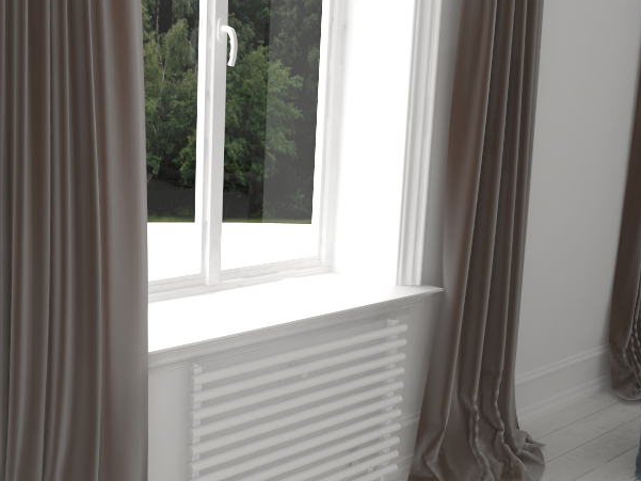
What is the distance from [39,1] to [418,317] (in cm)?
180

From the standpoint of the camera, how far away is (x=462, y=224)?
3.11 m

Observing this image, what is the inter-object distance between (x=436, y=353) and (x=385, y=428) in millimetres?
336

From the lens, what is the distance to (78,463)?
211 centimetres

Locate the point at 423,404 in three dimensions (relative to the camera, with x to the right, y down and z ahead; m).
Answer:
(0.35, 0.56, 3.23)

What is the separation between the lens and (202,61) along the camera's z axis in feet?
9.30

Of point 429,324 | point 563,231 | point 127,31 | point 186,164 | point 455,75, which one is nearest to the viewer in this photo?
point 127,31

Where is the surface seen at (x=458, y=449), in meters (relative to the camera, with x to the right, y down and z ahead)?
(0.47, 0.72, 3.26)

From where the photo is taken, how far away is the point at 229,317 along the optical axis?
265 centimetres

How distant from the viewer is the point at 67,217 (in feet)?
6.50

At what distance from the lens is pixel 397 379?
3217mm

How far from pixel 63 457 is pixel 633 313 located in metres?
2.97

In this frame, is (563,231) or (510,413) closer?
(510,413)

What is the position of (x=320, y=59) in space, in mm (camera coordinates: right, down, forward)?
(-2, -610, 3226)

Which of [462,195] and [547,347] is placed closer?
[462,195]

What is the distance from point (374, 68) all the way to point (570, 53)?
973 millimetres

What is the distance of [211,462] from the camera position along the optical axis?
8.06ft

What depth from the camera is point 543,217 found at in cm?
378

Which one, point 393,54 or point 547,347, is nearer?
point 393,54

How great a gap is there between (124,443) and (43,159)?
689 millimetres

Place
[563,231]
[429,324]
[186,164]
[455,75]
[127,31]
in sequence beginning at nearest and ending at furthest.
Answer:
[127,31] < [186,164] < [455,75] < [429,324] < [563,231]

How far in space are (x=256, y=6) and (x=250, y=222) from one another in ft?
2.22

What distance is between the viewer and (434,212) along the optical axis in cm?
323
